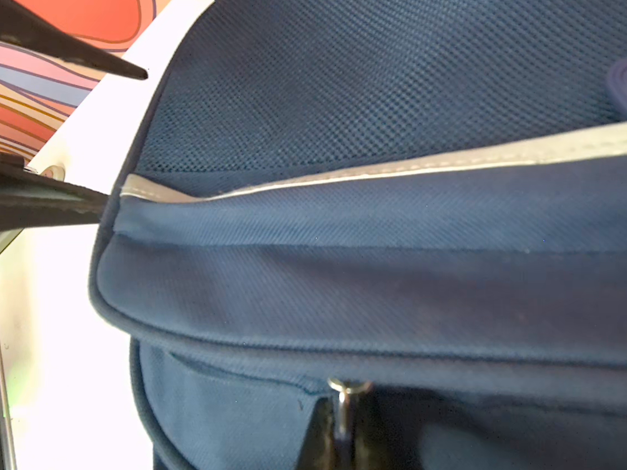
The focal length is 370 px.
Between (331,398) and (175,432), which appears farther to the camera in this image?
(175,432)

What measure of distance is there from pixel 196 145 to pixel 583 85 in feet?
0.387

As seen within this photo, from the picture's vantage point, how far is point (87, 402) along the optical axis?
0.336 meters

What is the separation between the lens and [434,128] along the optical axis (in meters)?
0.088

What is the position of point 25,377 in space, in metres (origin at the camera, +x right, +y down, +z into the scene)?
(-0.263, 0.121, 0.383)

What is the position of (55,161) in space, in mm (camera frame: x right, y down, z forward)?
(-300, -83, 463)

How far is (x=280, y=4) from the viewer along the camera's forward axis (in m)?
0.140

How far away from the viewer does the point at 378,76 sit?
105 mm

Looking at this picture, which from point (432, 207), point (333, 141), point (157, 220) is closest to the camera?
point (432, 207)

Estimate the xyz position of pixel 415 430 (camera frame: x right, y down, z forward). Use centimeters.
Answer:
(2.3, 4.0, 8.4)

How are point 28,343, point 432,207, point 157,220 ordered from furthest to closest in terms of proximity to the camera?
point 28,343 > point 157,220 > point 432,207

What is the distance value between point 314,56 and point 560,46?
0.241 feet

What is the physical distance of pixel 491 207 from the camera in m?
0.070

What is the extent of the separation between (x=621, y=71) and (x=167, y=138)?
0.141m

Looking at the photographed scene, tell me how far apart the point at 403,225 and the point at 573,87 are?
0.153ft

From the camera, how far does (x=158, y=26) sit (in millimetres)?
444

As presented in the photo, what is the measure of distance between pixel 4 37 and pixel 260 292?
0.364 ft

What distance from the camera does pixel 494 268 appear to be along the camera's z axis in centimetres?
7.1

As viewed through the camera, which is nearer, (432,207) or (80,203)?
(432,207)

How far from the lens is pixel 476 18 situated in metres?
0.094

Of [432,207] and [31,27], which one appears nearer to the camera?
[432,207]

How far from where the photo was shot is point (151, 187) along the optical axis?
0.137m
